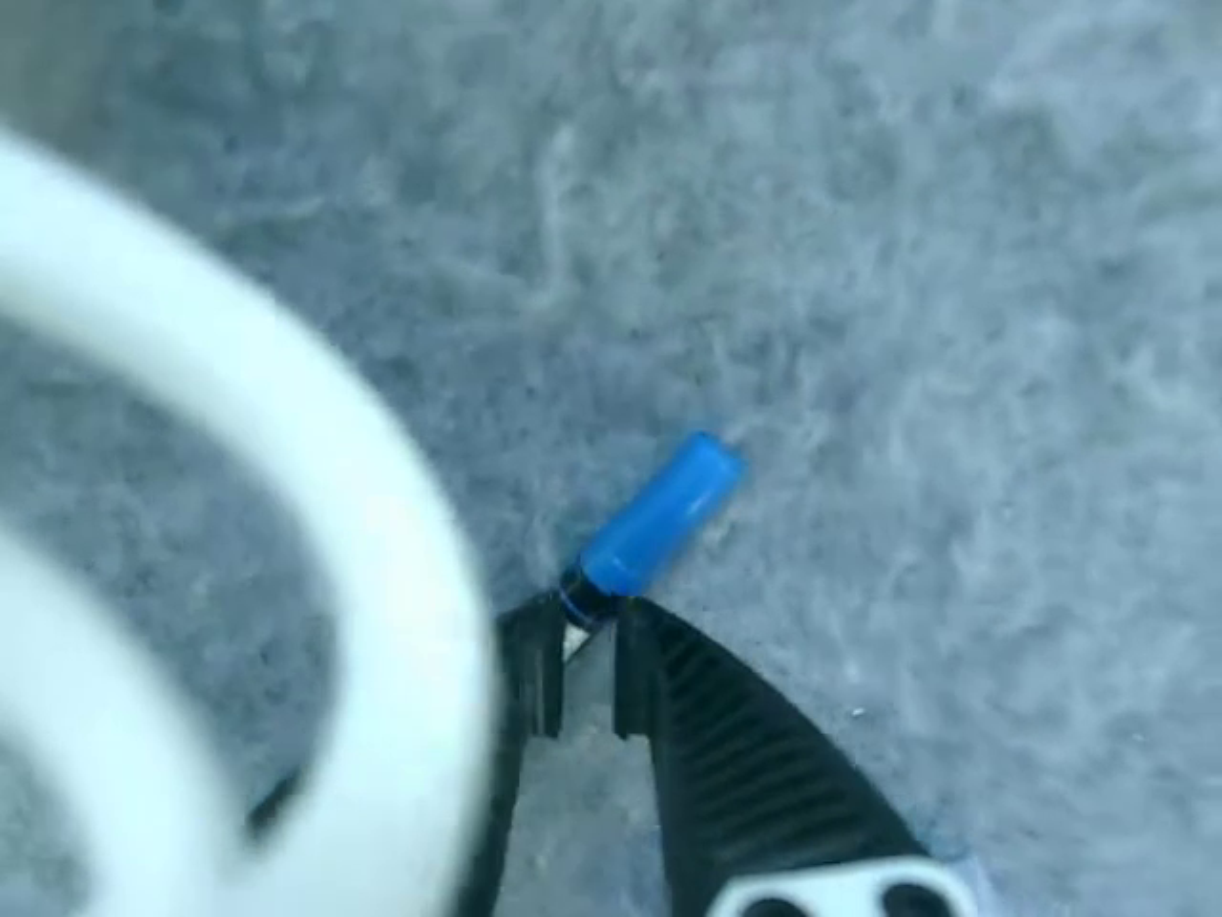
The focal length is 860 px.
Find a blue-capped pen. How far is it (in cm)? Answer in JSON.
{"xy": [657, 511], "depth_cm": 11.9}
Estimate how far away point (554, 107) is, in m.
0.110
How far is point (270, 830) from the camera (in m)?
0.089
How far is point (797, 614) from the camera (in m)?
0.122
